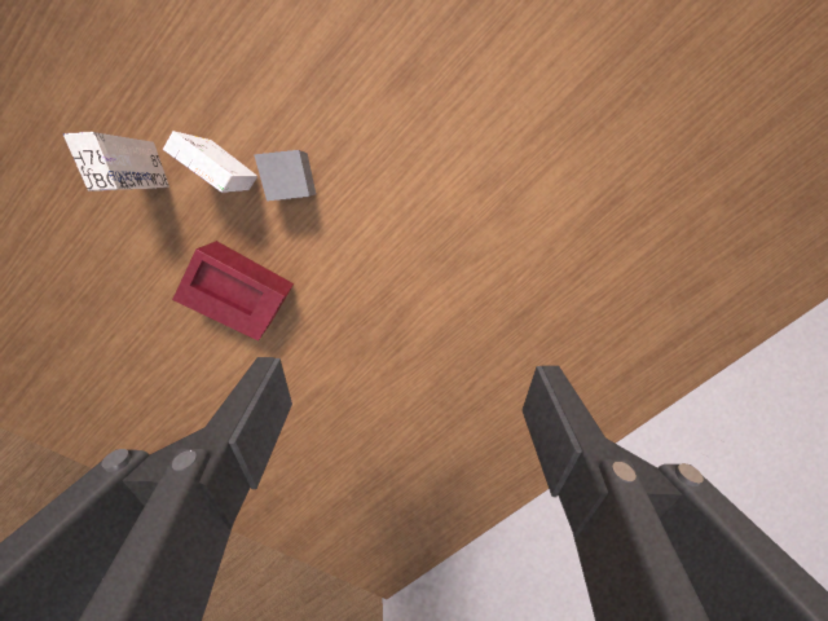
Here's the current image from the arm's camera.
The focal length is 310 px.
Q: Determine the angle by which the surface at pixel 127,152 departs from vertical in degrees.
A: 0°
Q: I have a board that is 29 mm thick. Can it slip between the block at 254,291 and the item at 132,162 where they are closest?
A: yep
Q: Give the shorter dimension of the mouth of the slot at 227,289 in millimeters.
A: 30 mm
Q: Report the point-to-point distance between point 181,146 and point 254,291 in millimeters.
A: 133 mm
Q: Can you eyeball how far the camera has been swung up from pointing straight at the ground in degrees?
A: 24°
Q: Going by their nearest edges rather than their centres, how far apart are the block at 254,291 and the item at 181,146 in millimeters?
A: 64 mm
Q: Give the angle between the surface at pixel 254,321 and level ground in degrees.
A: 2°
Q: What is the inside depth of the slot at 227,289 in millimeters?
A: 9 mm
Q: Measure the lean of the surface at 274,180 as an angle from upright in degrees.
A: 90°
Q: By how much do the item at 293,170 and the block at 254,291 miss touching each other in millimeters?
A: 73 mm
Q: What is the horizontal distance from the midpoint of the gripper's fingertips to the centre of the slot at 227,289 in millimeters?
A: 160 mm
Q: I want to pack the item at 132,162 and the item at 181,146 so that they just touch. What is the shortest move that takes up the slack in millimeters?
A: 38 mm
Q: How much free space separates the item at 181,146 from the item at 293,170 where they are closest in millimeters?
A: 14 mm
